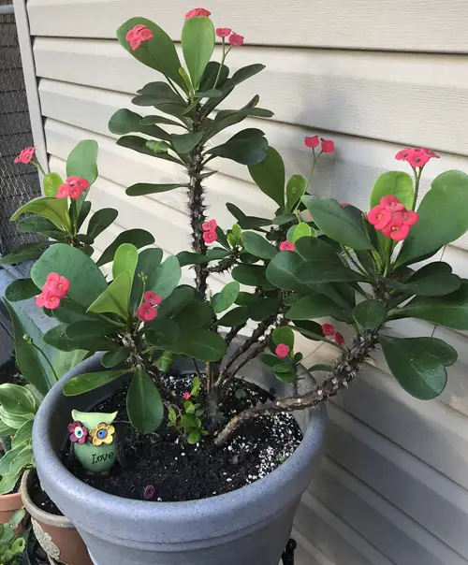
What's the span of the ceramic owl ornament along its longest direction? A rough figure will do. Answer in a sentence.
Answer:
The longest measurement of the ceramic owl ornament is around 3 inches.
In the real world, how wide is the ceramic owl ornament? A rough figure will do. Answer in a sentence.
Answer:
The ceramic owl ornament measures 2 inches across.
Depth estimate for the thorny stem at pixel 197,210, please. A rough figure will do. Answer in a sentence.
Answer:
The estimated depth of the thorny stem at pixel 197,210 from the camera is 45 inches.
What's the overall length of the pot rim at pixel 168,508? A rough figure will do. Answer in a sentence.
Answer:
The overall length of the pot rim at pixel 168,508 works out to 13 inches.
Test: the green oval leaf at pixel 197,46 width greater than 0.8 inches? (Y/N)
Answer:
Y.
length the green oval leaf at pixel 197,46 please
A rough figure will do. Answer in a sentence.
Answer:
The physical length of the green oval leaf at pixel 197,46 comes to roughly 4 inches.
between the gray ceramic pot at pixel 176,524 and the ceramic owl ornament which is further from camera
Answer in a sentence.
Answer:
As for the gray ceramic pot at pixel 176,524 and the ceramic owl ornament, the farther away is the ceramic owl ornament.
